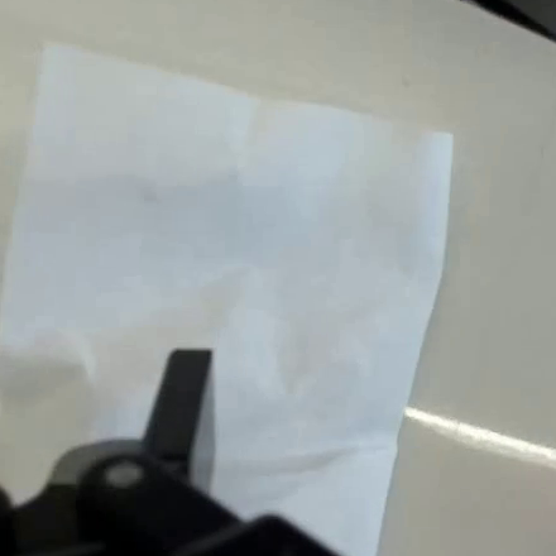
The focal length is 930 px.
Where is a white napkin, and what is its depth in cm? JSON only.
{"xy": [230, 215], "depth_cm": 21.9}
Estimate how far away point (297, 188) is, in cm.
22.3
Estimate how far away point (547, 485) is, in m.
0.25
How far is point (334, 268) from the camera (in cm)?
22.8
